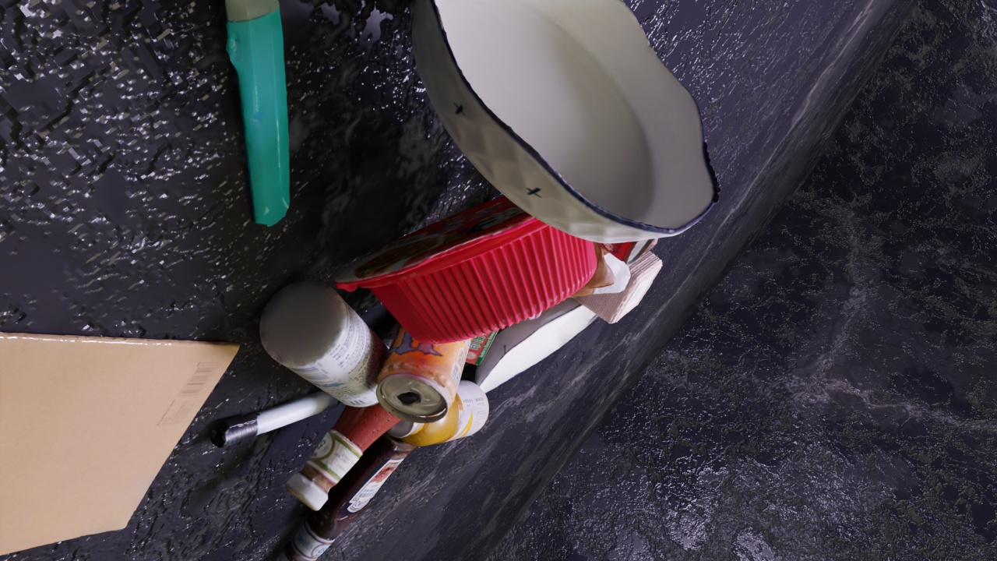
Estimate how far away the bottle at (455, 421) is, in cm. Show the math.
Edge pixels: (408, 444), (485, 393)
Real size across the line of sight ≈ 10.3 cm
Size in the image = √((485 - 408)² + (444 - 393)²) = 92 px
Focal length ≈ 710 px
Distance = focal length · real size / size in the image = 710 · 10.3 / 92 = 79.5 cm
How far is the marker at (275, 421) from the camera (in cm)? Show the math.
Edge pixels: (211, 437), (332, 397)
Real size across the line of sight ≈ 10.0 cm
Size in the image = √((332 - 211)² + (437 - 397)²) = 127 px
Distance = focal length · real size / size in the image = 710 · 10.0 / 127 = 55.9 cm
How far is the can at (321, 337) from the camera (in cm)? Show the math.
Edge pixels: (268, 302), (379, 371)
Real size across the line of sight ≈ 9.5 cm
Size in the image = √((379 - 268)² + (371 - 302)²) = 131 px
Distance = focal length · real size / size in the image = 710 · 9.5 / 131 = 51.5 cm
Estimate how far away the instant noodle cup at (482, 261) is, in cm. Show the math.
Edge pixels: (336, 284), (595, 255)
Real size across the line of sight ≈ 17.6 cm
Size in the image = √((595 - 336)² + (284 - 255)²) = 261 px
Distance = focal length · real size / size in the image = 710 · 17.6 / 261 = 47.9 cm
